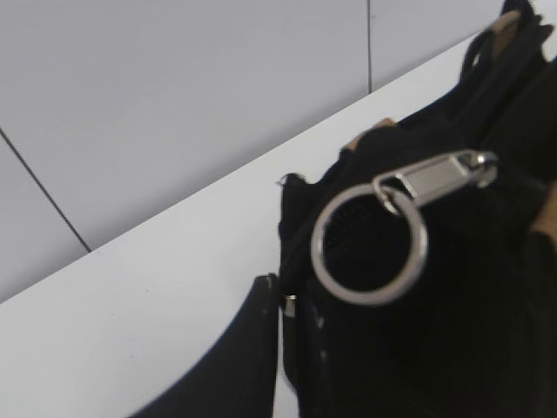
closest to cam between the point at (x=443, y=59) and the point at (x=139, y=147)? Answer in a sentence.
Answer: Of the point at (x=443, y=59) and the point at (x=139, y=147), the camera is closer to the point at (x=139, y=147).
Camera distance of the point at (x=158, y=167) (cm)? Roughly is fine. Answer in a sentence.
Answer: In camera coordinates, the point at (x=158, y=167) has a depth of 44 cm.
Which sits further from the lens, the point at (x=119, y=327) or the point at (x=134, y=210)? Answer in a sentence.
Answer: When the point at (x=134, y=210) and the point at (x=119, y=327) are compared by camera distance, the farther is the point at (x=134, y=210).
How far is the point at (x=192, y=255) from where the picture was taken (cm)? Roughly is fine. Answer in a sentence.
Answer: The image puts the point at (x=192, y=255) at a depth of 40 cm.
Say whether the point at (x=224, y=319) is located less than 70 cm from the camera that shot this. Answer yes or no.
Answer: yes
